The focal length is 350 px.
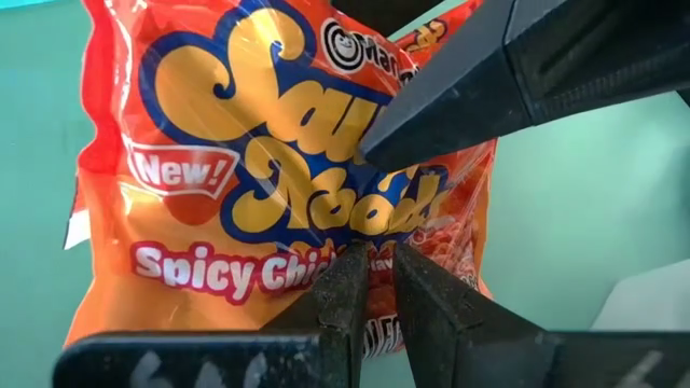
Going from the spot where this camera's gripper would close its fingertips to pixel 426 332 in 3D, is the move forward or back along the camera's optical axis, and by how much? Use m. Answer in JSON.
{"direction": "back", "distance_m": 0.035}

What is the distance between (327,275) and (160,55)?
6.0 cm

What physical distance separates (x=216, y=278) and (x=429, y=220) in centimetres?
6.9

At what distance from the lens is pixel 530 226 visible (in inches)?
7.15

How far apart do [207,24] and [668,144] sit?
390 millimetres

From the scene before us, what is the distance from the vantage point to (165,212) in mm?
84

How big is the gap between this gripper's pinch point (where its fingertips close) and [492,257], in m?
0.077

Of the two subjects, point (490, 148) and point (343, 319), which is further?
point (490, 148)

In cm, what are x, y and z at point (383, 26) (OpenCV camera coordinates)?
(1.3, -6.2, 12.6)

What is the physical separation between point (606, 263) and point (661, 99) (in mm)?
246

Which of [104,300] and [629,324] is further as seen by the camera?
[629,324]

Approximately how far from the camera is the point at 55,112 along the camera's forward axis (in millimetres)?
102

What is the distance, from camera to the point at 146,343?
35 mm

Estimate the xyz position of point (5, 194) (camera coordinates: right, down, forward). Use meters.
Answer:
(-0.089, -0.001, 0.090)

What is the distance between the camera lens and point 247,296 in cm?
9.5

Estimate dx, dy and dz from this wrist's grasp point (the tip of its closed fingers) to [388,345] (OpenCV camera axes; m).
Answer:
(0.003, 0.028, 0.001)

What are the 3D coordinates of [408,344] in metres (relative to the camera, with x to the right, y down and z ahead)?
(0.015, 0.037, 0.089)

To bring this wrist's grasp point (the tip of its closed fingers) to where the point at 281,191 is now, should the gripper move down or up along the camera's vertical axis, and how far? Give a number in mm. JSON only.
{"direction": "up", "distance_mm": 21}

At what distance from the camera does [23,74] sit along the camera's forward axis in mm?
102

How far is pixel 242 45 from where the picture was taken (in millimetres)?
76

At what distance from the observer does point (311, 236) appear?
0.098 meters

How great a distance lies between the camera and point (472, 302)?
68mm

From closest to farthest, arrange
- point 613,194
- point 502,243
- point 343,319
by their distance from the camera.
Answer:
point 343,319
point 502,243
point 613,194

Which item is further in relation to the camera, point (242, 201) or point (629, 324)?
point (629, 324)

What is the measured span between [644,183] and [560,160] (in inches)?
3.90

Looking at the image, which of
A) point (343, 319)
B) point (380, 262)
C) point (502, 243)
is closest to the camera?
point (343, 319)

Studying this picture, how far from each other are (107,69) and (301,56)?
4.4 centimetres
